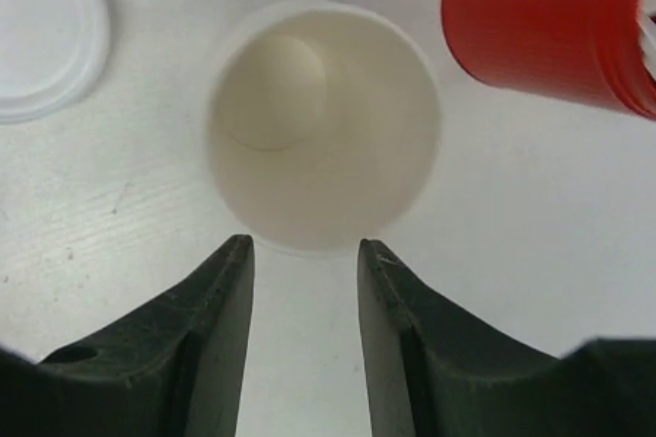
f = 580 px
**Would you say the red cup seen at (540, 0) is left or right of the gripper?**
right

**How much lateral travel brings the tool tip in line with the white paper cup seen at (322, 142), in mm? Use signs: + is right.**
+7

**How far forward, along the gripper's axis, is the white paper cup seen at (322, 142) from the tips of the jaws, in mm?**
133

